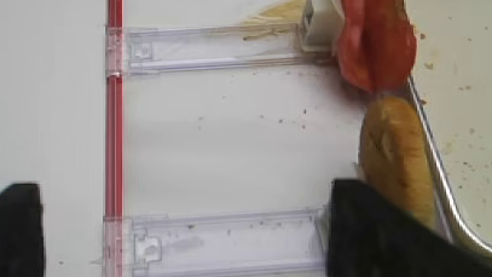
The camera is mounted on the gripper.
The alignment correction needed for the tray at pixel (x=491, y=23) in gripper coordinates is 21.6 centimetres to the right and 4.1 centimetres down.
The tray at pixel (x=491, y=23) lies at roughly 41.3 centimetres from the camera.
